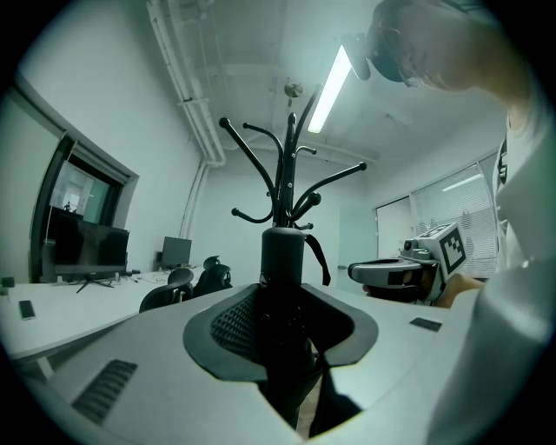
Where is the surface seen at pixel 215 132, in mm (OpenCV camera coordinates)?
(-989, -1430, 1752)

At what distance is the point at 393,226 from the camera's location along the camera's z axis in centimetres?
218.2

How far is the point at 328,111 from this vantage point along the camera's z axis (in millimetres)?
1316

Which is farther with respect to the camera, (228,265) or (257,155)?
(257,155)

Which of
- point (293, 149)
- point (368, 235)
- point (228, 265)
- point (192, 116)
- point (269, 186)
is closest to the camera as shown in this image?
point (269, 186)

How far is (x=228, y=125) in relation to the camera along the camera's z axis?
21.9 centimetres

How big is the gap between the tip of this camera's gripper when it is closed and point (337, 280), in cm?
298.1

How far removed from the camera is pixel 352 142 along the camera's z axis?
248.6cm

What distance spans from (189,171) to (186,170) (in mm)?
118

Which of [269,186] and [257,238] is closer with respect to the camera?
[269,186]

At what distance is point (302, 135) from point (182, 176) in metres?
2.547

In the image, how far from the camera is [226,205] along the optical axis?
2.503m

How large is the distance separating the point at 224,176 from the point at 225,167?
0.222 m

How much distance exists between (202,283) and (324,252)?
2.252 meters

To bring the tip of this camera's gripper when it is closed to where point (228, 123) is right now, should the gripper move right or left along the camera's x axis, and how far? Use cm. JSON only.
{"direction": "left", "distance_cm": 10.6}

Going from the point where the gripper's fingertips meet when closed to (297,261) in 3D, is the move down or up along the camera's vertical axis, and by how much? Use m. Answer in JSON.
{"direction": "up", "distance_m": 0.023}

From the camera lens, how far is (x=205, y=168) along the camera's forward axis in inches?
97.09

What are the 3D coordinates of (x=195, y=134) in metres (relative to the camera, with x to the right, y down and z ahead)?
(-1.296, -1.389, 1.655)

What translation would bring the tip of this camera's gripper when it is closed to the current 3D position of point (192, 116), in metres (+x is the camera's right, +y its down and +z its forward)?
(-1.195, -1.516, 1.233)

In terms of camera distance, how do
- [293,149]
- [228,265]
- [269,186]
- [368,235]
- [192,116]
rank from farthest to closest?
[368,235] > [228,265] > [192,116] > [293,149] > [269,186]

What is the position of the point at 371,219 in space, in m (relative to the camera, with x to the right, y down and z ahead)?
(2.287, -0.052, 2.804)

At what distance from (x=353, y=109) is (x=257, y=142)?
2056 millimetres

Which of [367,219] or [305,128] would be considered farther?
[367,219]

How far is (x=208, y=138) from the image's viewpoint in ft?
6.094

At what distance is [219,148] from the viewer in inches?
81.70

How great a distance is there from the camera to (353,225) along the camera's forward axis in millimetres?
2758

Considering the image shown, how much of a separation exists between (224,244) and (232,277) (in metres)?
0.641
